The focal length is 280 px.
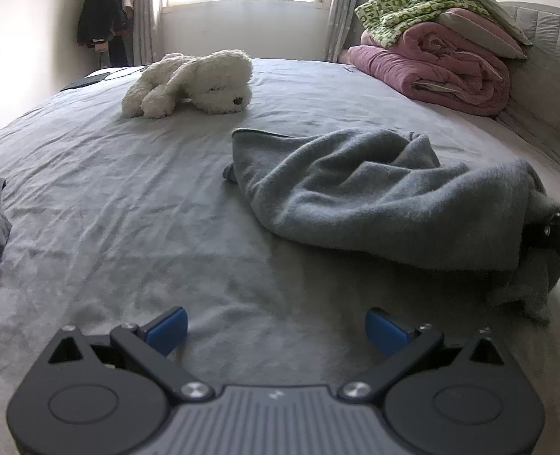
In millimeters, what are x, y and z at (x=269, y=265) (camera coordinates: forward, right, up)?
(190, -7, -26)

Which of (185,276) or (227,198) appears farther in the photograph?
(227,198)

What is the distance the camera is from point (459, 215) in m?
0.136

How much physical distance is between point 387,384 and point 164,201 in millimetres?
237

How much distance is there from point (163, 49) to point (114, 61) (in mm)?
427

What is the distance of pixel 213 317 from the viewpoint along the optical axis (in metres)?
0.157

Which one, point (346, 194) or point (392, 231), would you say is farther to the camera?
point (346, 194)

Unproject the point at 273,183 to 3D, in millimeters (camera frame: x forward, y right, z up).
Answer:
(225, -5, 36)

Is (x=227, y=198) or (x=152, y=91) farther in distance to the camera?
(x=152, y=91)

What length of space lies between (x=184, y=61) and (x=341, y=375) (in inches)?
22.64

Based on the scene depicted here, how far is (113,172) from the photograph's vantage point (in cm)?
28.7

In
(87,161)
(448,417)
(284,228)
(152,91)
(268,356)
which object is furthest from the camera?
(152,91)

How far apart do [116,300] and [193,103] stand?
16.09 inches

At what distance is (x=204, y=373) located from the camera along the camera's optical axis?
0.129 metres

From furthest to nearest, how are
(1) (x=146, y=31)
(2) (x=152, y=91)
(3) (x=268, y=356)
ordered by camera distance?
1. (1) (x=146, y=31)
2. (2) (x=152, y=91)
3. (3) (x=268, y=356)

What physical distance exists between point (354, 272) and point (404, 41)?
2.934 feet

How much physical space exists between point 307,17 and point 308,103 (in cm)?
185.5

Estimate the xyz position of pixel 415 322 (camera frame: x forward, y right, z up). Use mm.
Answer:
(155, 87, -60)

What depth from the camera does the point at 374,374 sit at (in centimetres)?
6.5

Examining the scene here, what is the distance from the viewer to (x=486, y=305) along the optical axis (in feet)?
0.537

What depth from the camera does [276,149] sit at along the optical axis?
26.6cm

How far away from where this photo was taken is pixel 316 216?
185 mm

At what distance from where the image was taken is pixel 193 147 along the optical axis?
33.7 cm
